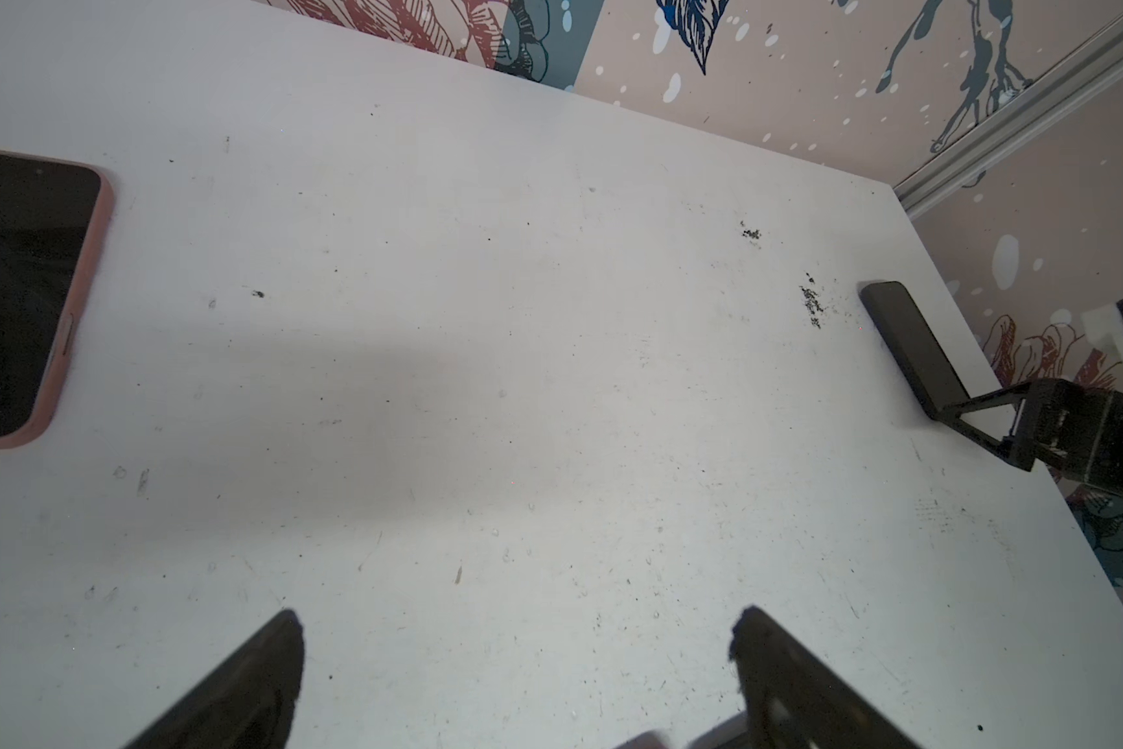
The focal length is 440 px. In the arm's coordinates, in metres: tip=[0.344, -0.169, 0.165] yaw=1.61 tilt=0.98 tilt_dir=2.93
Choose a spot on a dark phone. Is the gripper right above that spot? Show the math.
Dark phone: at (3, 217)
Where the gripper would land: (409, 627)
Offset right in the picture ≈ -0.221 m
Offset up in the picture ≈ 0.175 m
Picture right, in the arm's axes = (cos(yaw), sin(yaw)) = (cos(1.61), sin(1.61)) = (-0.039, 0.999)
Picture up, in the arm's axes = (-sin(yaw), cos(yaw)) = (-0.999, -0.039)
Move = offset right × picture right + offset up × picture up = -0.221 × (-0.039, 0.999) + 0.175 × (-0.999, -0.039) = (-0.166, -0.228) m
New position = tip + move = (0.344, -0.169) + (-0.166, -0.228) = (0.178, -0.397) m
Length of the move = √((-0.166)² + (-0.228)²) = 0.282 m
Lined up (within 0.02 m)? 0.282 ≥ 0.02, so no
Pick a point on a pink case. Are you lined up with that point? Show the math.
Pink case: at (85, 268)
Where the gripper would land: (409, 627)
Offset right in the picture ≈ -0.184 m
Offset up in the picture ≈ 0.158 m
Picture right, in the arm's axes = (cos(yaw), sin(yaw)) = (cos(1.61), sin(1.61)) = (-0.039, 0.999)
Picture up, in the arm's axes = (-sin(yaw), cos(yaw)) = (-0.999, -0.039)
Move = offset right × picture right + offset up × picture up = -0.184 × (-0.039, 0.999) + 0.158 × (-0.999, -0.039) = (-0.151, -0.190) m
New position = tip + move = (0.344, -0.169) + (-0.151, -0.190) = (0.193, -0.359) m
Length of the move = √((-0.151)² + (-0.190)²) = 0.243 m
Lined up (within 0.02 m)? 0.243 ≥ 0.02, so no
